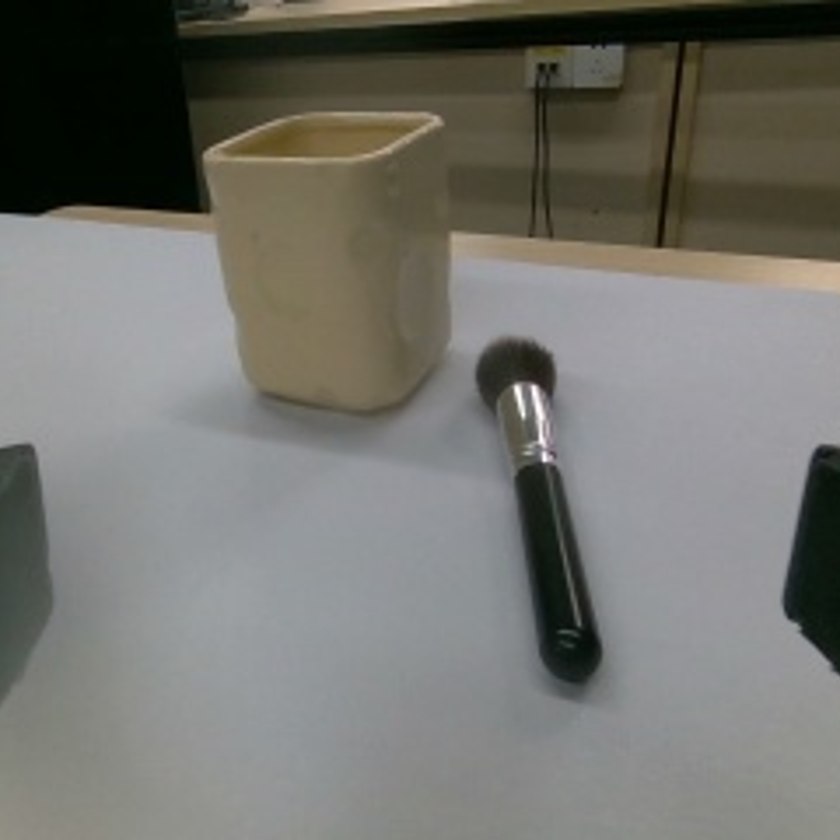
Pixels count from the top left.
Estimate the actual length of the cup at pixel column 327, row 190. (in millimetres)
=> Estimated 134 millimetres.
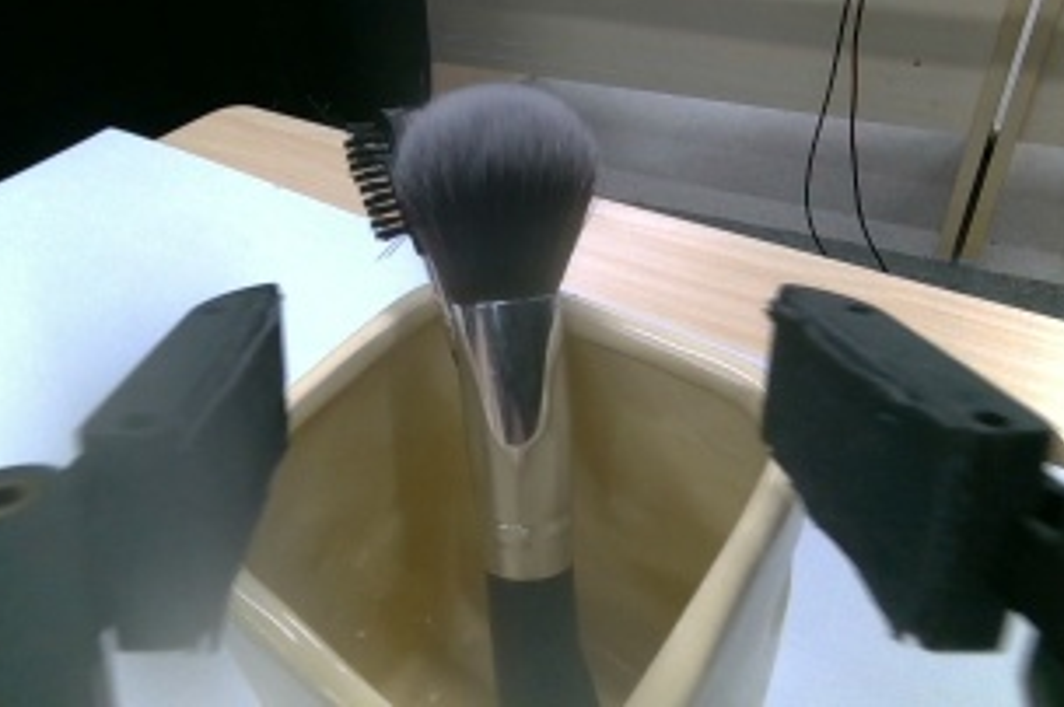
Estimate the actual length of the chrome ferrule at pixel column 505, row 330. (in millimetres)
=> Estimated 48 millimetres.
